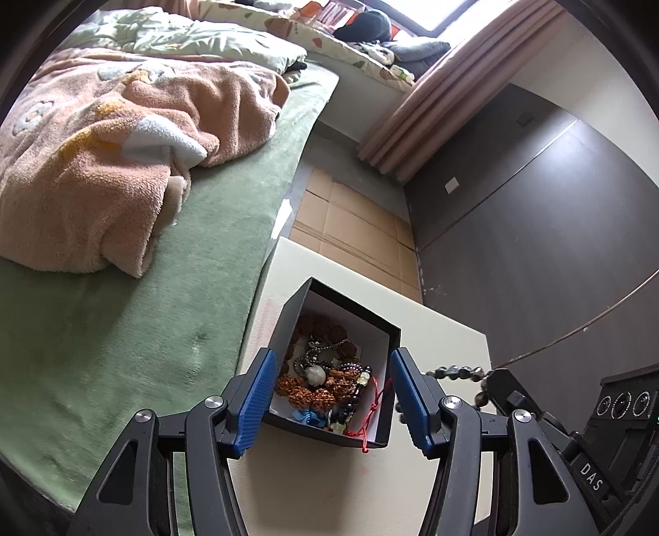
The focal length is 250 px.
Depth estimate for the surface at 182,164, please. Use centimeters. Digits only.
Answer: 20.8
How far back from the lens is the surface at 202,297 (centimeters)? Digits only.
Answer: 20.5
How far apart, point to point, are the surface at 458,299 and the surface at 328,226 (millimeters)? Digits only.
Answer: 627
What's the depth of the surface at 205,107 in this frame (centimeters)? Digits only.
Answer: 24.6
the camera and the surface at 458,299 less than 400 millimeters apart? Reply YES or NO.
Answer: NO.
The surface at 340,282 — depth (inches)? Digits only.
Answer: 12.0
